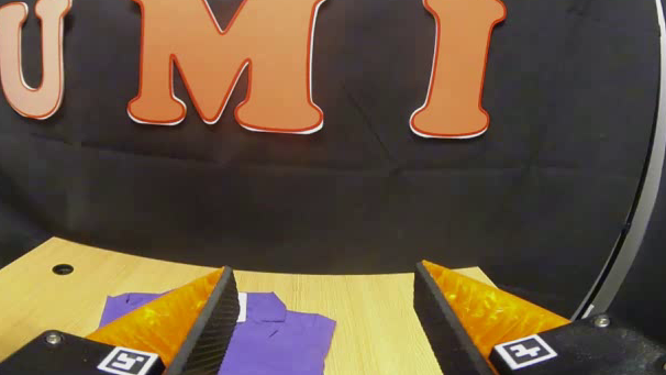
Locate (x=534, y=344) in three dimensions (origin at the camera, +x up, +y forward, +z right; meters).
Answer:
(-0.051, 0.076, 0.054)

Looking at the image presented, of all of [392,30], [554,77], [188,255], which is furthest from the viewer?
[188,255]

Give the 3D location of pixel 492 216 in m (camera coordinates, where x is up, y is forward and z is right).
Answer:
(-0.083, 0.720, 0.347)

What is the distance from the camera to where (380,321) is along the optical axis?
625mm

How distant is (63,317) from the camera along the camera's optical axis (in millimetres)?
463

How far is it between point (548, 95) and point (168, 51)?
0.720 meters

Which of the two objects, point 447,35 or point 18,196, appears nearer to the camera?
point 447,35

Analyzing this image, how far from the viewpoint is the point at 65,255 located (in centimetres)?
65.8

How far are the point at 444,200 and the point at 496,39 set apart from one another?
36.6 centimetres

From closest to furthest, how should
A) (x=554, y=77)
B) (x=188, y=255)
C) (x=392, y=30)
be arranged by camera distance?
1. (x=392, y=30)
2. (x=554, y=77)
3. (x=188, y=255)

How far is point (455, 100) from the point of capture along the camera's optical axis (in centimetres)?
58.7

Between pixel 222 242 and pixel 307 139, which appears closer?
pixel 307 139

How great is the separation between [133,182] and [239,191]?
0.221 metres

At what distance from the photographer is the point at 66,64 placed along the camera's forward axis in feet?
1.626

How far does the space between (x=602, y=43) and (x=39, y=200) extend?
1351mm

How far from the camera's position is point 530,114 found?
612 millimetres

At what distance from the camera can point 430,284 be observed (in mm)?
132

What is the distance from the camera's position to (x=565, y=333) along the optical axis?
7.6 cm

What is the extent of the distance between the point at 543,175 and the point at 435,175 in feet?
0.859

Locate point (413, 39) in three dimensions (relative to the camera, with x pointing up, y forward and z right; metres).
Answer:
(0.273, 0.528, 0.139)

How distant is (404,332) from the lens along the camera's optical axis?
593 millimetres

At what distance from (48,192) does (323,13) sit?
740 mm

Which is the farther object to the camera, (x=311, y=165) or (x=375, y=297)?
(x=375, y=297)
